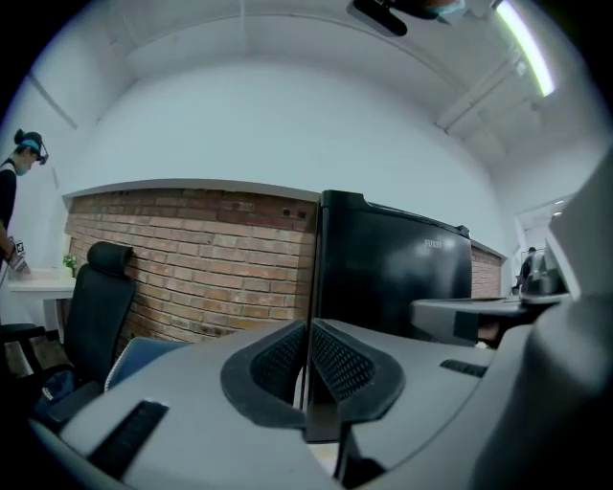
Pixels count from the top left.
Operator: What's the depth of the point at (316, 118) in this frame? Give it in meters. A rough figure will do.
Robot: 0.65
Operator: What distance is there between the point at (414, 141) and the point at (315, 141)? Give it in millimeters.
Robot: 816
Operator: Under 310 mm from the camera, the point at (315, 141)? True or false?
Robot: false
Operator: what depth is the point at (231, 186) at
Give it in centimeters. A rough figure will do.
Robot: 56
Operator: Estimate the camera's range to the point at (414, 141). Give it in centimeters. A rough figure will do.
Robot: 79
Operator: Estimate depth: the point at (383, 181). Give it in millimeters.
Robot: 661
